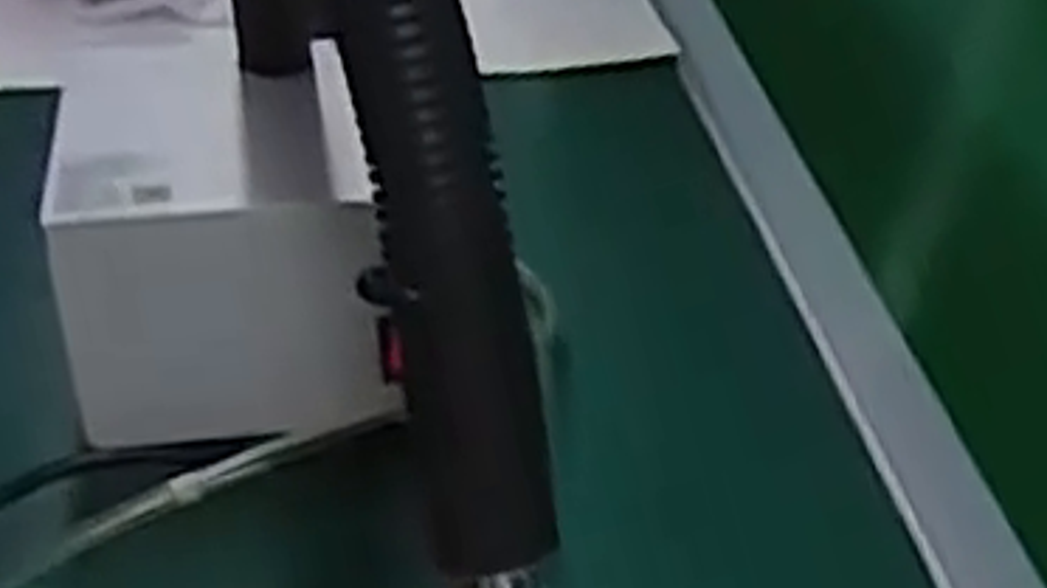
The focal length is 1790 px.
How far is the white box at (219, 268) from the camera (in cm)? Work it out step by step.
Endpoints: (216, 38), (216, 441)
Real size ≈ 15.4 cm
Size in the image = 441 - 38 = 403 px
Distance from the camera = focal length × real size / size in the image = 1790 × 15.4 / 403 = 68.4 cm
